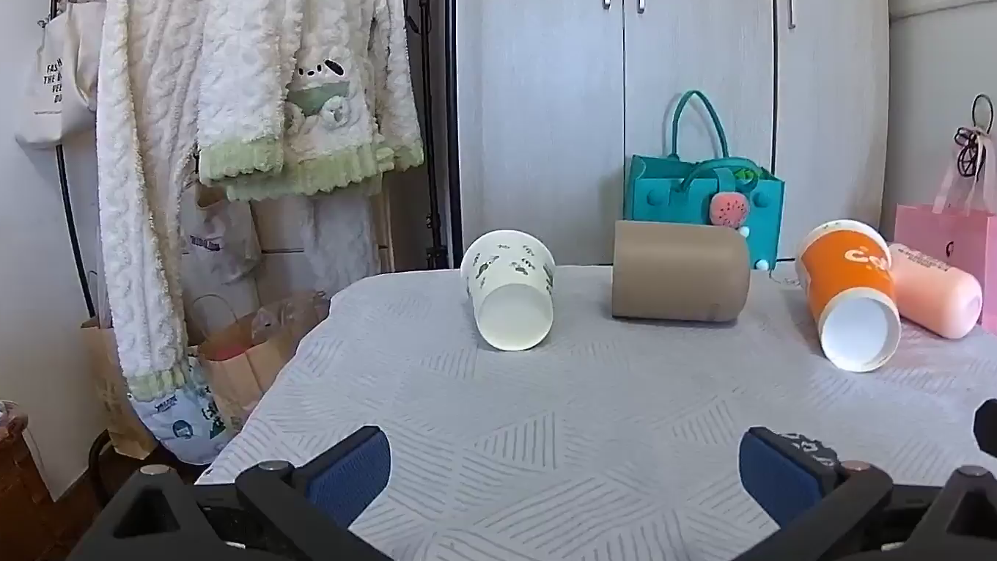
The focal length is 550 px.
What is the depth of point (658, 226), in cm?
42.4
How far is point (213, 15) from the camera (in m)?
0.55
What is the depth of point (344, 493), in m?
0.11
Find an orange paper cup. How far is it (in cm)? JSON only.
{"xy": [843, 259], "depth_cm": 37.8}
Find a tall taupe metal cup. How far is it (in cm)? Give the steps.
Location: (671, 273)
Opposite edges: (613, 268), (749, 276)
Size in pixels = sqrt((749 - 613)**2 + (276 - 268)**2) = 136 px
Real size ~ 10.6 cm
Distance from the camera = focal length * real size / size in pixels = 550 * 10.6 / 136 = 42.9 cm
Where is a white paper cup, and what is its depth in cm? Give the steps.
Location: (509, 270)
Opposite edges: (467, 290), (551, 290)
Size in pixels = 551 - 467 = 84 px
Real size ~ 6.0 cm
Distance from the camera = focal length * real size / size in pixels = 550 * 6.0 / 84 = 39.3 cm
